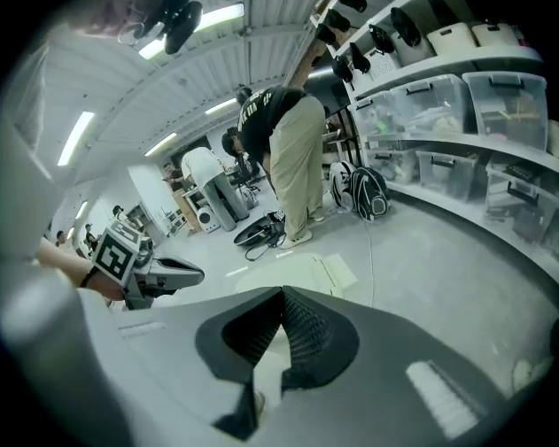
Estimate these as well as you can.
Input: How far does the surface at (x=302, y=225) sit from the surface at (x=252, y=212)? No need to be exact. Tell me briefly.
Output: approx 1292 millimetres
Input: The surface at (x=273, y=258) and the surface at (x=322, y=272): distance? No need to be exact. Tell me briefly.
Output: I'd say 406 millimetres.
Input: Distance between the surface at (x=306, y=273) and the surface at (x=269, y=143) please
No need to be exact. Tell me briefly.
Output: They're about 873 millimetres apart.
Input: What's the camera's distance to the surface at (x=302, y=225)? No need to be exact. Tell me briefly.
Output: Close to 1016 millimetres.
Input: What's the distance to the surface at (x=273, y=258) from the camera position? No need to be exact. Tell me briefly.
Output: About 1023 millimetres from the camera.
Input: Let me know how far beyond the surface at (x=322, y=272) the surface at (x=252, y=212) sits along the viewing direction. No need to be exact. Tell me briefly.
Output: Looks like 1376 millimetres.
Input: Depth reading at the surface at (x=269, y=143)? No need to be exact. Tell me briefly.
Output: Looks like 811 millimetres.
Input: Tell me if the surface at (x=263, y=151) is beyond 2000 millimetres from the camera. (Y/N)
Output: N
